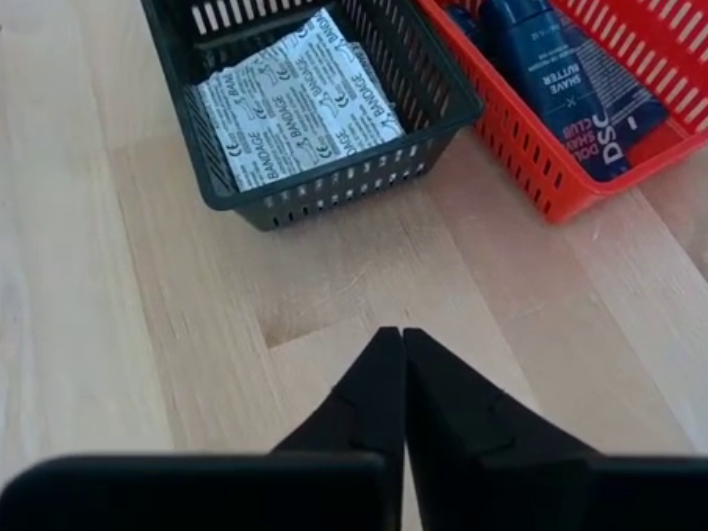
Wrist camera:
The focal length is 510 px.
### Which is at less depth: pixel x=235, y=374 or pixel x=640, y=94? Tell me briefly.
Pixel x=235, y=374 is nearer the lens.

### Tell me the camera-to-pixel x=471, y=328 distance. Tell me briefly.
Depth: 8.4 inches.

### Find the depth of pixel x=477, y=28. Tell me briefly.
9.5 inches or so.

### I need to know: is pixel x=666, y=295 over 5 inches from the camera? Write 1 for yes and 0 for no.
1

